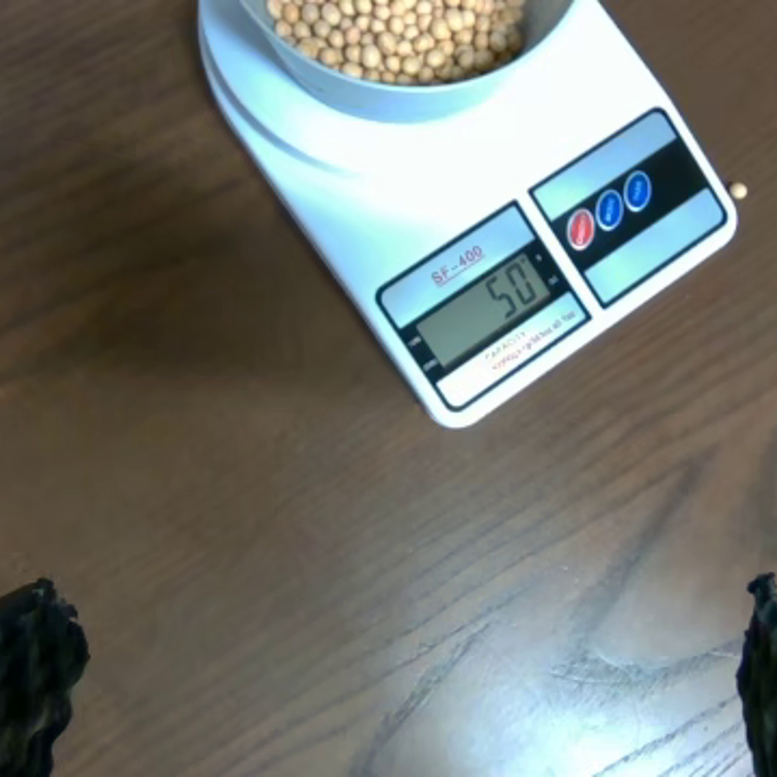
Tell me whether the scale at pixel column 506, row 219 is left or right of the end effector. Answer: right
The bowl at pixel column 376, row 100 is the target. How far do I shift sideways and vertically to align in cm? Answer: left 1.3 centimetres, then up 5.7 centimetres
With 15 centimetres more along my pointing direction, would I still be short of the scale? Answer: yes
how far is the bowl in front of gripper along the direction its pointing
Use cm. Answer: 16.4 centimetres
